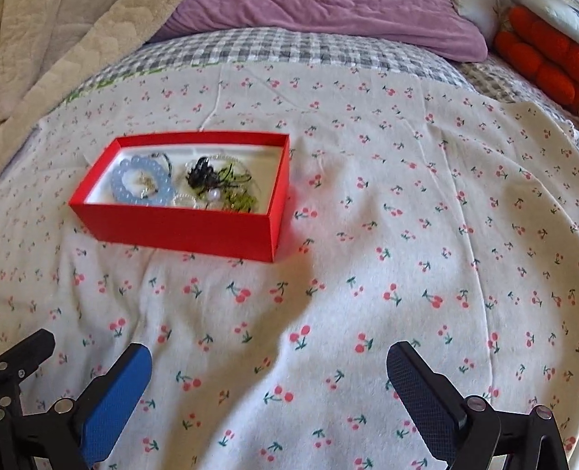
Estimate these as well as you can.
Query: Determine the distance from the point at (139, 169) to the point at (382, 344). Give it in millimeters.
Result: about 253 mm
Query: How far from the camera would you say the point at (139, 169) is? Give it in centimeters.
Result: about 23.4 cm
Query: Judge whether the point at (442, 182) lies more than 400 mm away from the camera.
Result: no
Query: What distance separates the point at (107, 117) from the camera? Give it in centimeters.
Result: about 35.2 cm
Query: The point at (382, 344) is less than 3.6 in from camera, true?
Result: no
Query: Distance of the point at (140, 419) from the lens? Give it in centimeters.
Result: about 14.3 cm
